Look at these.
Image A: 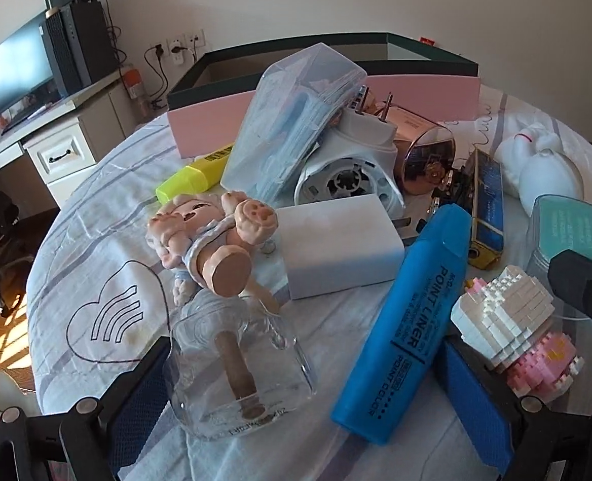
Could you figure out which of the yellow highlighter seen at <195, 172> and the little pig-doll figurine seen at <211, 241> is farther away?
yellow highlighter

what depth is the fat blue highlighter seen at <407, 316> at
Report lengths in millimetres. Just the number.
96

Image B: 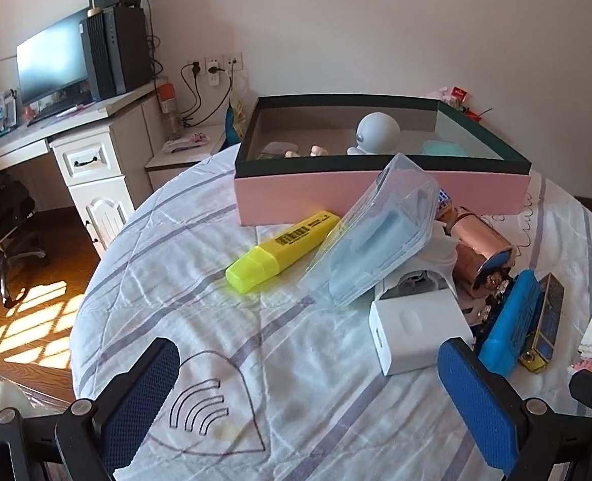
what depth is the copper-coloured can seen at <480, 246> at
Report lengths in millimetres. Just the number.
179

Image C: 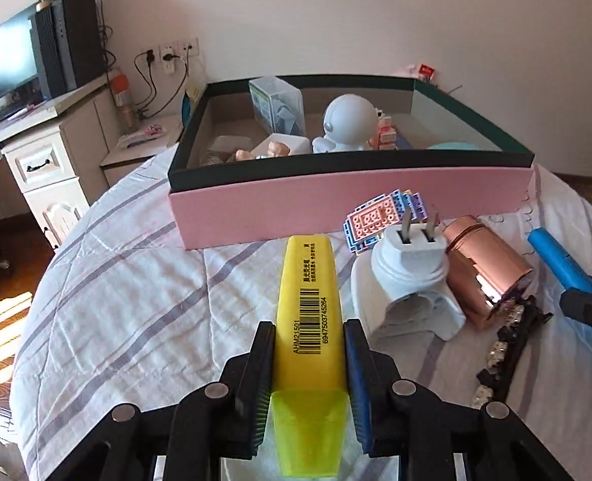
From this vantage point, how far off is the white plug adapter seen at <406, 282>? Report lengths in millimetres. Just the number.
126

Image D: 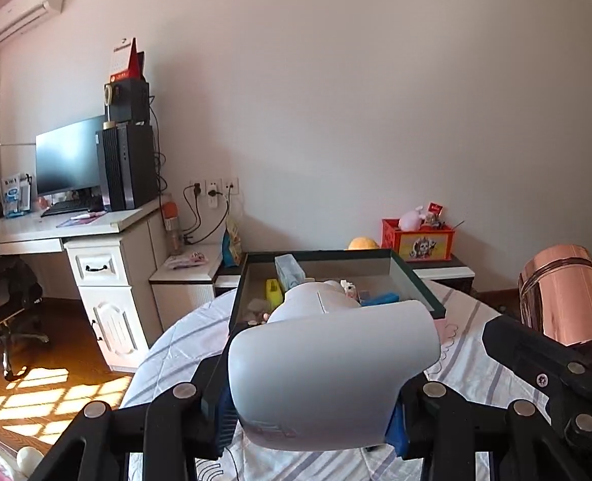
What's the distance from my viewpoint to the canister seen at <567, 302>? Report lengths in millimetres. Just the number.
90

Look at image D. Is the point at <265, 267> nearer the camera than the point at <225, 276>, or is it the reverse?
point at <265, 267>

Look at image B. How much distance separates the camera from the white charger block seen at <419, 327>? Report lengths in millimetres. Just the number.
150

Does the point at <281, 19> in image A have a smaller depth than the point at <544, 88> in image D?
yes

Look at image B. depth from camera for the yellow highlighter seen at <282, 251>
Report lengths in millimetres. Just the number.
215

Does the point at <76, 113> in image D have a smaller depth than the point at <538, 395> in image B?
no

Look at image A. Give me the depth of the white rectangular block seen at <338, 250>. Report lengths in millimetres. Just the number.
126

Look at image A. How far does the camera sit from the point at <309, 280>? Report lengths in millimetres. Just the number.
126

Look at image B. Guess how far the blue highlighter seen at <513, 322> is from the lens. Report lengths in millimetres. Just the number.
141

